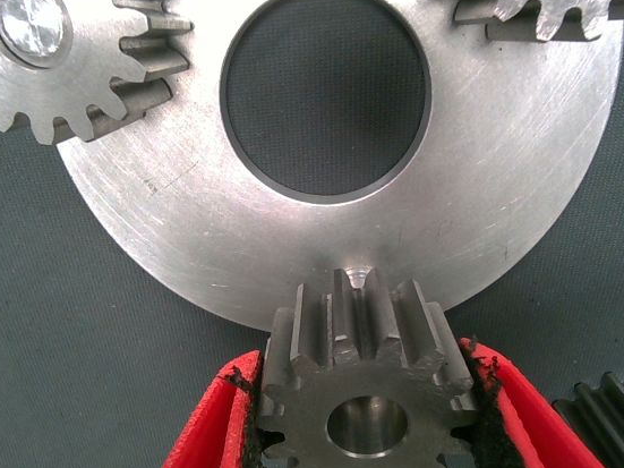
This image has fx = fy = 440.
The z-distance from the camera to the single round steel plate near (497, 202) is 4.4 inches.
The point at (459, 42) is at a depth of 3.8 inches.
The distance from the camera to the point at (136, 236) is 4.7 inches.
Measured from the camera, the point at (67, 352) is 5.8 inches away.
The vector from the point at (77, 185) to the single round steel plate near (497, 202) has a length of 4.3 inches.
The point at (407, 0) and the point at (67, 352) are 5.9 inches apart.
